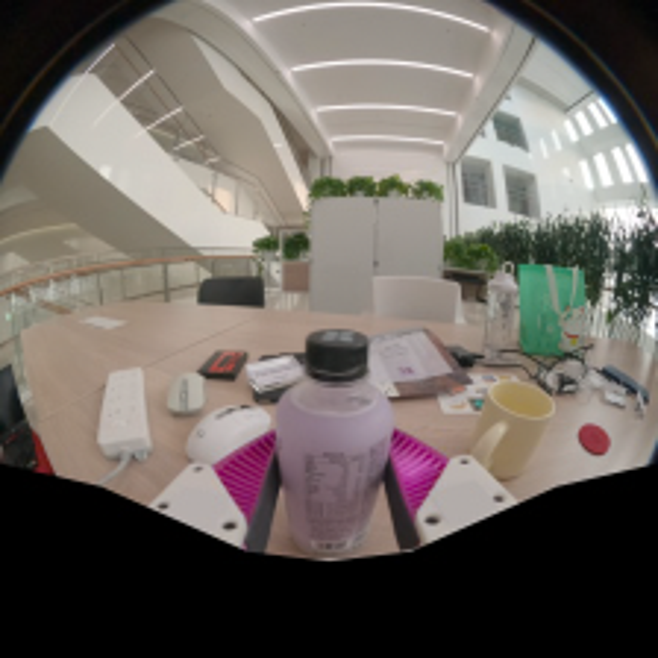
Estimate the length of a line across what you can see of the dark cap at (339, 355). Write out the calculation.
Real span: about 2.3 cm
Edges: (306, 355), (365, 355)
Apparent span = 365 - 306 = 59 px
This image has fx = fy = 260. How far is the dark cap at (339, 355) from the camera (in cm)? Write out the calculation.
Depth = focal length * real span / apparent span = 260 * 2.3 / 59 = 10.1 cm
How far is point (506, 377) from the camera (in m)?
0.438
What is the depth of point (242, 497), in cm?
7.6
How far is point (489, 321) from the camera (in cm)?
57.0
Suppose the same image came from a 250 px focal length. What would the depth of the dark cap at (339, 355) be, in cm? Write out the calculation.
Depth = focal length * real span / apparent span = 250 * 2.3 / 59 = 9.7 cm
